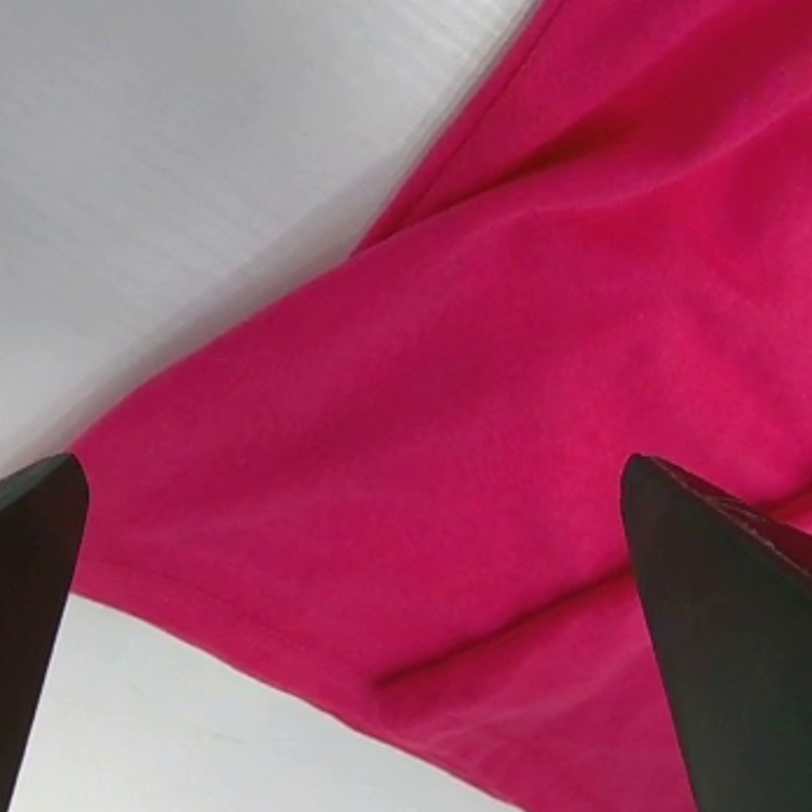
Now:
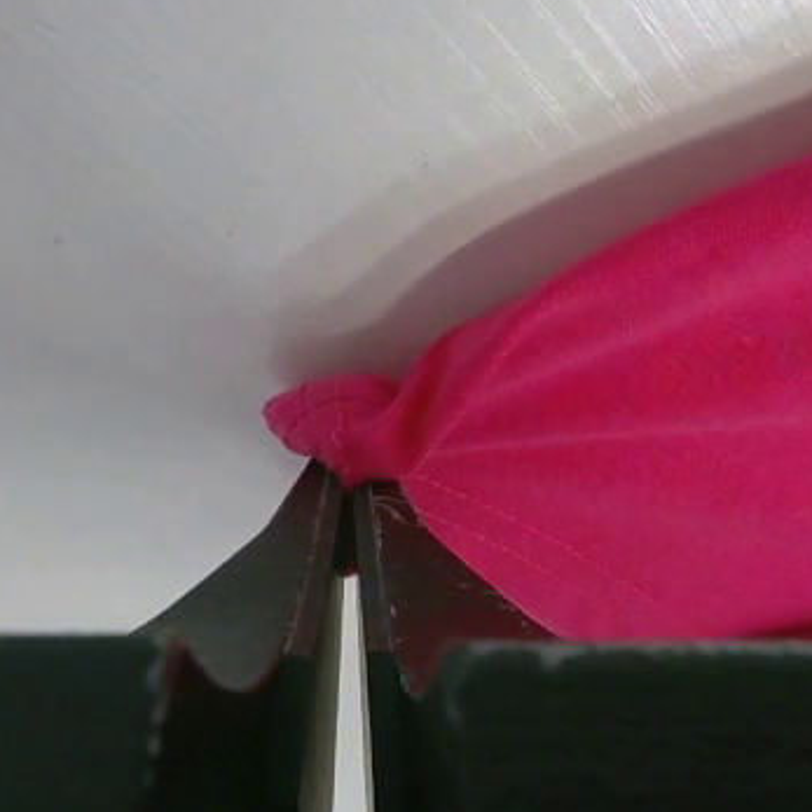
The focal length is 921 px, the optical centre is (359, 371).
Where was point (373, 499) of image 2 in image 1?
on the gripper
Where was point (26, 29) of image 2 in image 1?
out of view
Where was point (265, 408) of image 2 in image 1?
out of view
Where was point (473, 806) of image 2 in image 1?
on the gripper
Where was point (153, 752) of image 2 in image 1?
on the gripper
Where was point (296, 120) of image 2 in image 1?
out of view
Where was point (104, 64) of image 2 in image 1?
out of view
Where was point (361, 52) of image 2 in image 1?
out of view
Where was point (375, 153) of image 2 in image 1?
out of view
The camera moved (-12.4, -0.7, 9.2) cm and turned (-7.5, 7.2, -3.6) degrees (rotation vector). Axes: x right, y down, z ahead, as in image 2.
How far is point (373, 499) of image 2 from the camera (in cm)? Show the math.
In image 1: it moves with the camera, so can't triangulate
Depth ≈ 12.0 cm
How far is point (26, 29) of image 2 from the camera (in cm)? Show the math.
In image 1: out of view, so can't triangulate
Depth ≈ 11.3 cm
